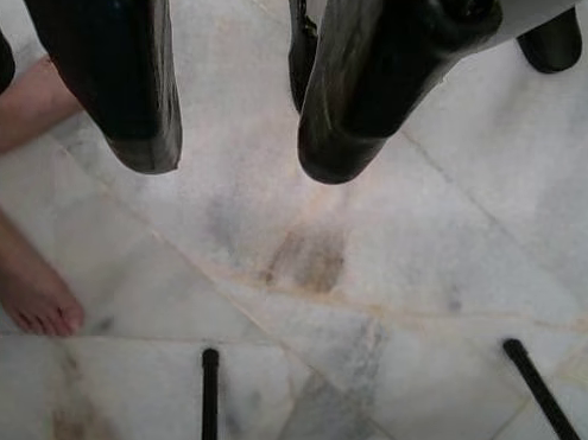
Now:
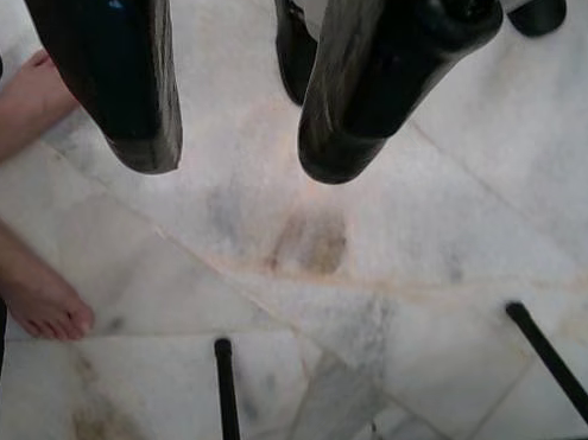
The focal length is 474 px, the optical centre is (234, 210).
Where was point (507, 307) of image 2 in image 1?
[505, 344]
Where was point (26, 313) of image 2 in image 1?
[17, 306]
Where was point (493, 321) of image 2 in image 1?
[489, 357]
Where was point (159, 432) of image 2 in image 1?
[139, 439]
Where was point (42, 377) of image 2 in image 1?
[26, 372]
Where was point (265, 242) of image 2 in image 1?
[262, 255]
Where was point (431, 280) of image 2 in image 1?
[428, 309]
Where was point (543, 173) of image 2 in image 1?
[550, 210]
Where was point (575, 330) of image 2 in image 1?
[574, 374]
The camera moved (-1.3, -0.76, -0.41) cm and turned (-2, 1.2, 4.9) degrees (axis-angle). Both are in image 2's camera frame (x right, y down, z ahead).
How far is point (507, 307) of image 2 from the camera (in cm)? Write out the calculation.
Match in image 1: (505, 344)
Lens distortion: small
Corrected for the turn = (505, 344) rotated by (2, -1.2, -4.9) degrees = (499, 302)
Shift in x = 499 − 507 = -8 px, too small to triangulate
Depth ≈ 66.6 cm
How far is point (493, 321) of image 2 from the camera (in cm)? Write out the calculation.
Match in image 1: (489, 357)
Lens distortion: small
Corrected for the turn = (489, 357) rotated by (2, -1.2, -4.9) degrees = (485, 316)
Shift in x = 485 − 493 = -8 px, too small to triangulate
Depth ≈ 67.1 cm
